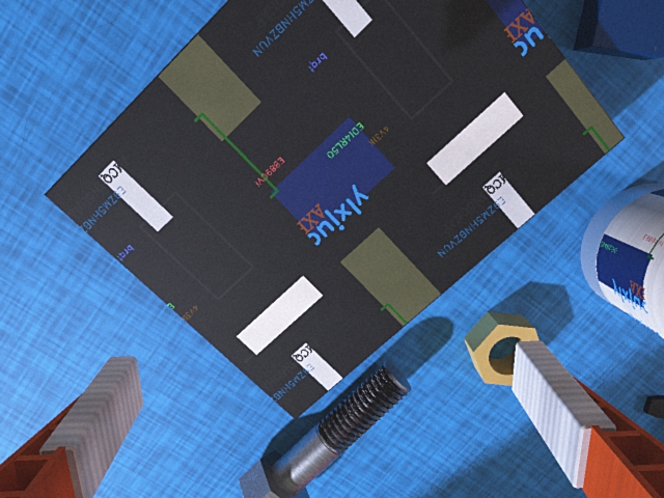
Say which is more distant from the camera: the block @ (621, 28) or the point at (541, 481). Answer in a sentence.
It's the point at (541, 481).
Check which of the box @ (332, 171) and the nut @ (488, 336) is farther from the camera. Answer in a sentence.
The nut lies farther out.
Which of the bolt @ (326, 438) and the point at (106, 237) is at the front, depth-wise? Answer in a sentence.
The point at (106, 237) is nearer.
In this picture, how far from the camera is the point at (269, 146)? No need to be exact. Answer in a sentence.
Its depth is about 212 mm.
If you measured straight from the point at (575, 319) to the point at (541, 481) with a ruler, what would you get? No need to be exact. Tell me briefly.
Somewhere around 101 mm.
